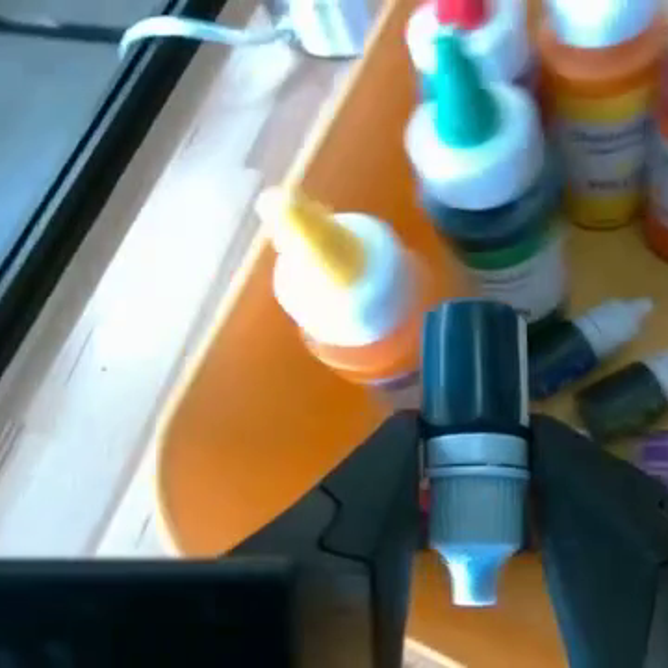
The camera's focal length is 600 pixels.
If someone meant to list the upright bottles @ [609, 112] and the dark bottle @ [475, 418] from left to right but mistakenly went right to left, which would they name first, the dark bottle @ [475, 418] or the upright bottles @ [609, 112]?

The upright bottles.

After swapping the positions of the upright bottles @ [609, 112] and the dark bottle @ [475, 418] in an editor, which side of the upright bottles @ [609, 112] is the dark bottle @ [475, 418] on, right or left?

Right.

